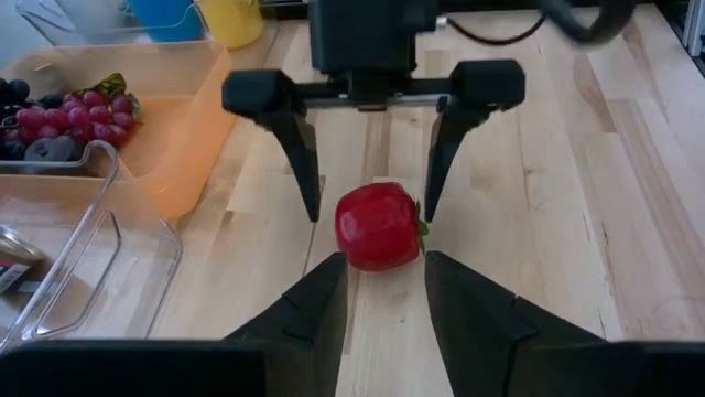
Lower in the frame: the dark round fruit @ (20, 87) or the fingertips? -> The fingertips.
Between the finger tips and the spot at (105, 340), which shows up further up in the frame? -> The finger tips.
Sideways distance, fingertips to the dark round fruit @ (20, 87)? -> Left 349 mm.
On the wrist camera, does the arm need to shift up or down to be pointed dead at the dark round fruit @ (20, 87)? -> Up.
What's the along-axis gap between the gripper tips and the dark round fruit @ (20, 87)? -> 276 mm.
